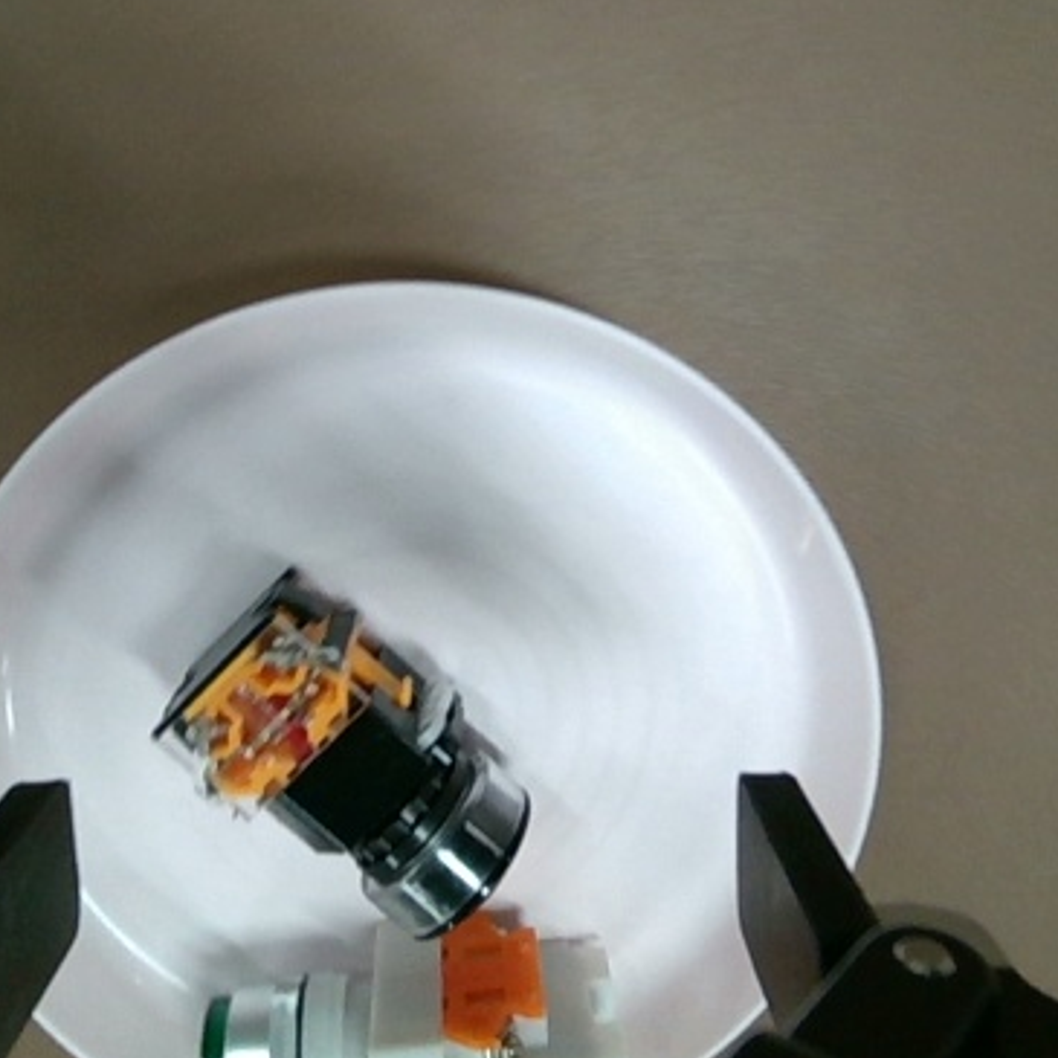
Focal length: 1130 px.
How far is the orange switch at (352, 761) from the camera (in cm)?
20.8
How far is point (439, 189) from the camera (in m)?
0.21
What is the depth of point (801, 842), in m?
0.13
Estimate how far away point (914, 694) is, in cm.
24.0
